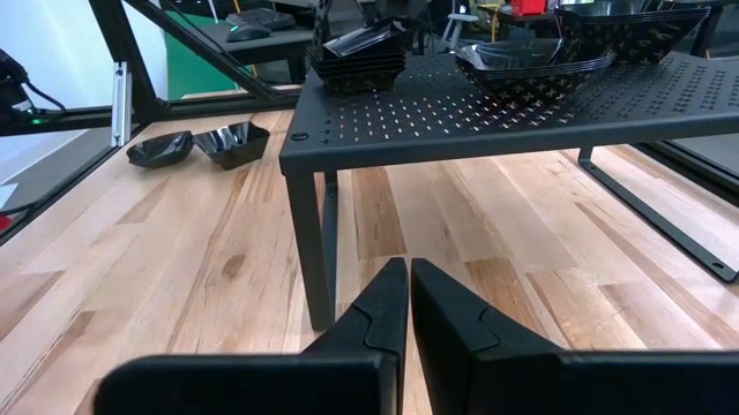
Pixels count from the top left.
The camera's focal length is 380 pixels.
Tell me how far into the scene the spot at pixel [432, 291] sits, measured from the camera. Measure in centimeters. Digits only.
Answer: 8.2
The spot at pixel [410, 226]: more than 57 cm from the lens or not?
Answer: Nope
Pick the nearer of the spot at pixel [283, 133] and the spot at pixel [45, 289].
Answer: spot at pixel [45, 289]
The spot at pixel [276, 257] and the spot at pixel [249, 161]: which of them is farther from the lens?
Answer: spot at pixel [249, 161]
